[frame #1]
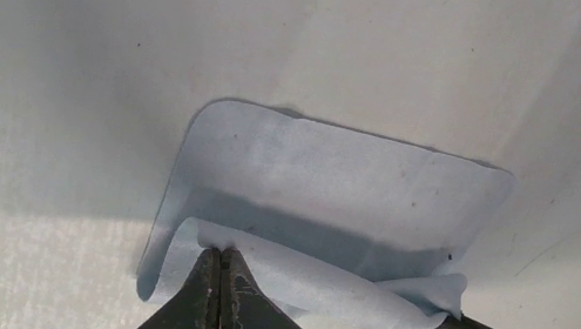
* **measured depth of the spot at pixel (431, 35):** 16cm.
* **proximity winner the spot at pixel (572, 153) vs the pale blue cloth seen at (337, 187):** The pale blue cloth seen at (337, 187).
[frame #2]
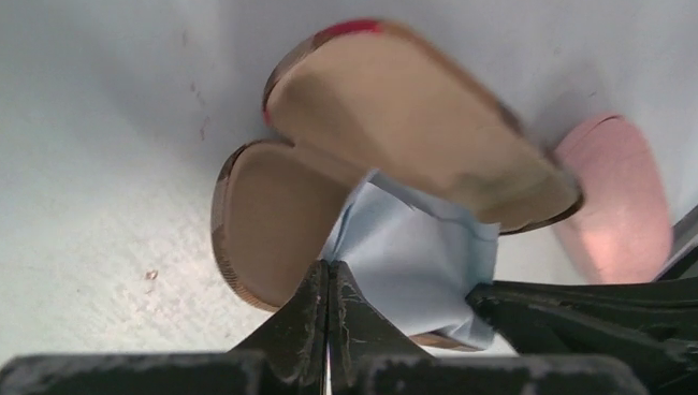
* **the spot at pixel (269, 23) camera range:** 16cm.
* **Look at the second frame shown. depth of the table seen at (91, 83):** 14cm.
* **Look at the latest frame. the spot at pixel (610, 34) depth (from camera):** 25cm.
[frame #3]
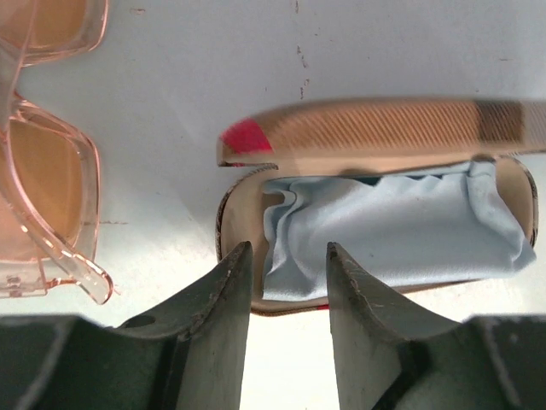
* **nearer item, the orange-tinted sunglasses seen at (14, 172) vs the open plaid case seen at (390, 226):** The orange-tinted sunglasses.
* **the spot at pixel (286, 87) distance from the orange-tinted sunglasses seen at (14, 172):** 10cm.
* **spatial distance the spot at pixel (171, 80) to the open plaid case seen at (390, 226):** 11cm.
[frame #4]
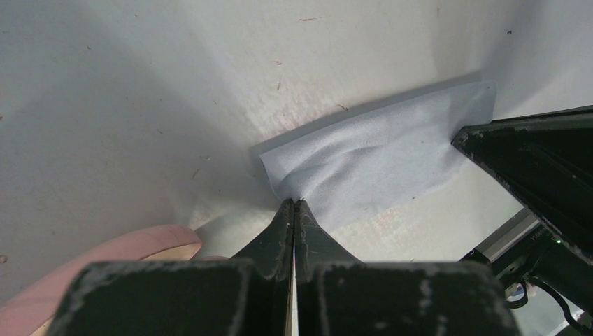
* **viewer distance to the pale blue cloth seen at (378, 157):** 16cm.
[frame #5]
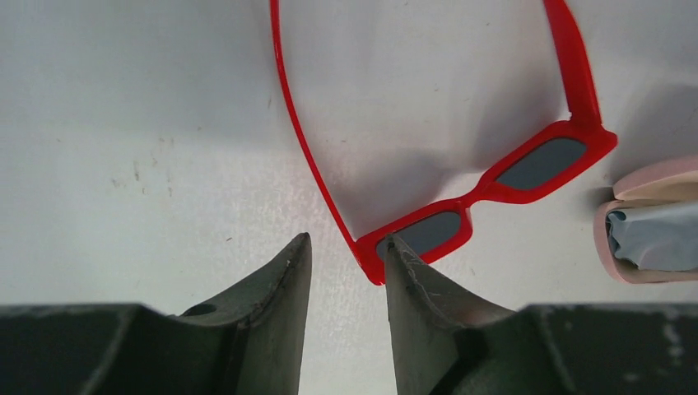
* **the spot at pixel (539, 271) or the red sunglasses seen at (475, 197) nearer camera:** The red sunglasses seen at (475, 197).
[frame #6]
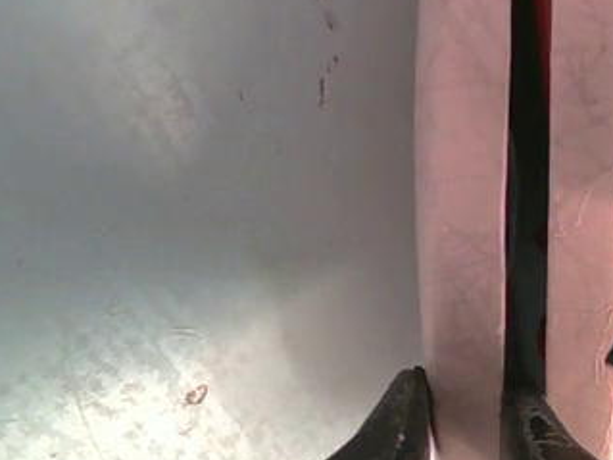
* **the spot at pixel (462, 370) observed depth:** 13cm.
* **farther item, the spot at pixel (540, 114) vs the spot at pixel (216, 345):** The spot at pixel (216, 345).
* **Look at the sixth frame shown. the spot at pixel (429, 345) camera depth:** 13cm.
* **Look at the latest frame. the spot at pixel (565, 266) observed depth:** 12cm.
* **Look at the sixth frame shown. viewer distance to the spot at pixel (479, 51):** 11cm.
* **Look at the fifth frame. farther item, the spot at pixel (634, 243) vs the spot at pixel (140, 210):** The spot at pixel (634, 243).
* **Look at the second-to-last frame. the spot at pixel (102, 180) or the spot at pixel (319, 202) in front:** The spot at pixel (102, 180).
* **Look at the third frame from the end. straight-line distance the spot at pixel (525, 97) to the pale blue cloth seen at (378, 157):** 11cm.
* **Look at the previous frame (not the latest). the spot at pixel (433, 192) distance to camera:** 21cm.
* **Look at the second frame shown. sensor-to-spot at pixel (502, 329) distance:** 21cm.
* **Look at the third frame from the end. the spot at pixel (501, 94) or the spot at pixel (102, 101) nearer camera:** The spot at pixel (102, 101).
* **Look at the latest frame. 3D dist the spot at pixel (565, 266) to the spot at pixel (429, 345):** 3cm.
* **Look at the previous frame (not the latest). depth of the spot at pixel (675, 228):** 27cm.
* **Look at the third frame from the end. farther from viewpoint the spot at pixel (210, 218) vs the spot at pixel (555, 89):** The spot at pixel (555, 89).
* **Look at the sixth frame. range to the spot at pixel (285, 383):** 16cm.
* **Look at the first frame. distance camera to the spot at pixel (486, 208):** 21cm.
